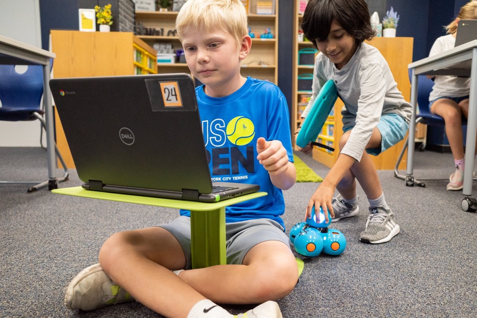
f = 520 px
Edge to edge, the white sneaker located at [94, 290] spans 8.5 cm.
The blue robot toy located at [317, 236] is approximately 14.2 cm in width.
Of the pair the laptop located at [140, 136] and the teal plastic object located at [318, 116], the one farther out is the teal plastic object.
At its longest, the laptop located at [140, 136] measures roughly 39.8 cm.
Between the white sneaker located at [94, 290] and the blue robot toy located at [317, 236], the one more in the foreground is the white sneaker.
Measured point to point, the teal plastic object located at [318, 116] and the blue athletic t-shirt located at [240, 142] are 48.5 cm apart.
